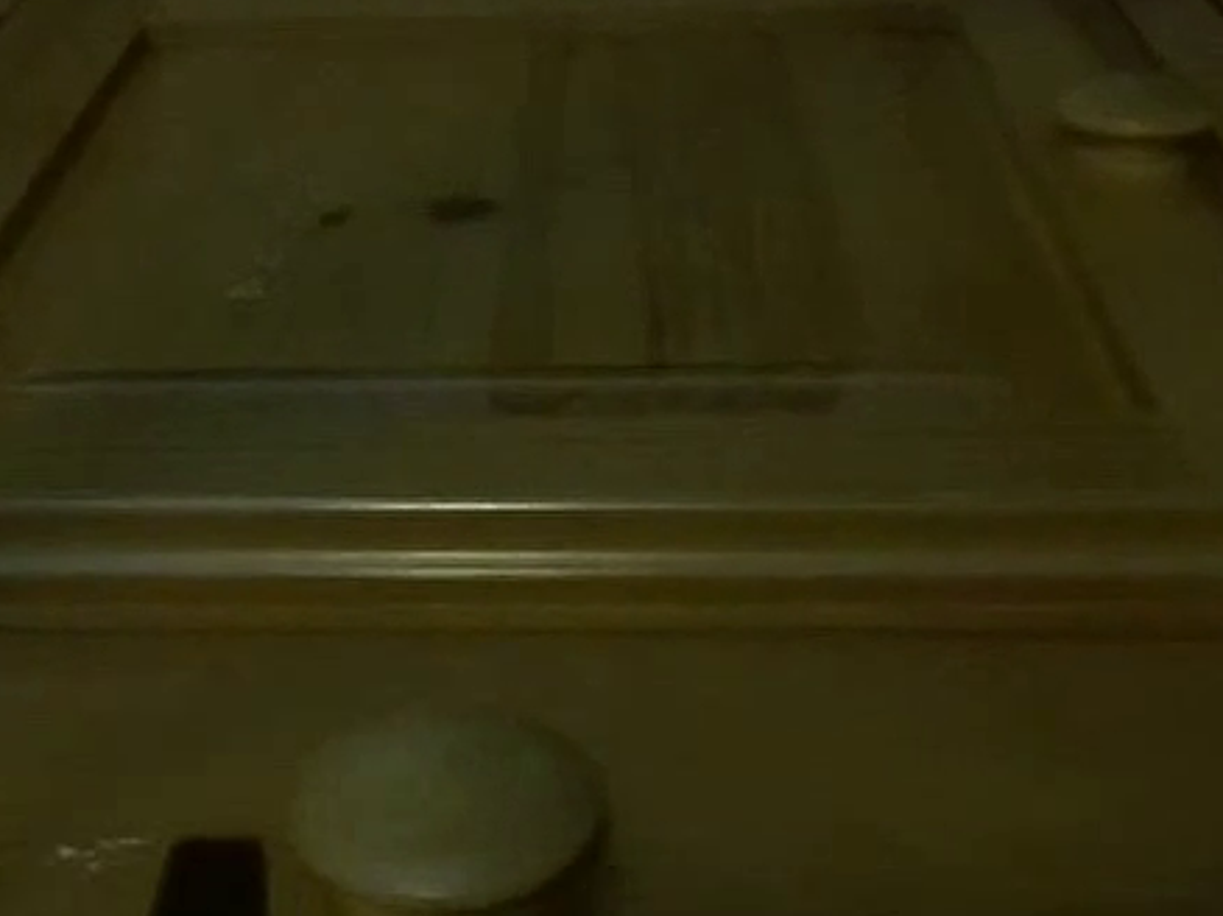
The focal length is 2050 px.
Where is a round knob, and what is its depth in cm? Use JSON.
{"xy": [453, 819], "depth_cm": 29.3}
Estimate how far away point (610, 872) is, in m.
0.312
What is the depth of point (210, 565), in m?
0.388
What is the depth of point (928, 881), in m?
0.308
